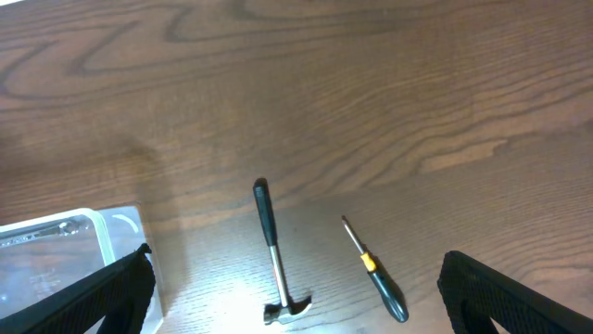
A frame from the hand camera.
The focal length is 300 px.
The in-plane displacement between the gripper axis and the hammer amounts to 0.013 m left and 0.266 m down.
Pointing the fingers straight at the screwdriver calls for a shift of 0.127 m right and 0.248 m down.
The gap between the jaw tips and the metal rod near (279,273) is about 0.320 m.
The screwdriver appears at a camera distance of 0.381 m.
